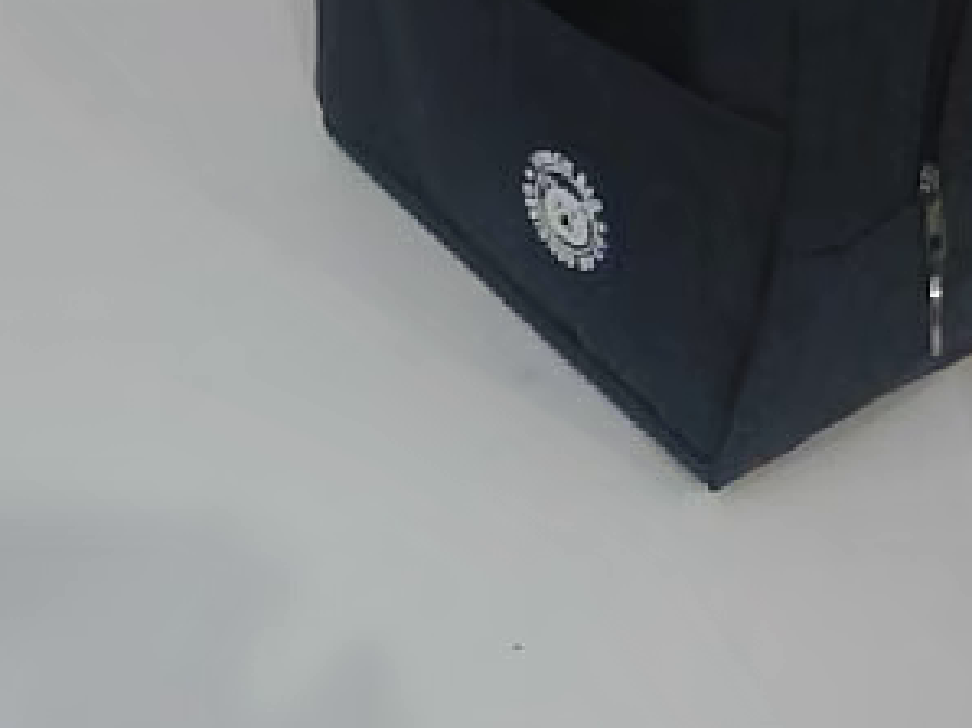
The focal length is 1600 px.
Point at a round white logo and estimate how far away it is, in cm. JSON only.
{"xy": [565, 213], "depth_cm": 42.4}
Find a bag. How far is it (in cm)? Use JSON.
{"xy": [696, 27], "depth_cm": 35.6}
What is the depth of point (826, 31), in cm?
33.6
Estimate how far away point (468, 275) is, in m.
0.498
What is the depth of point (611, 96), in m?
0.383
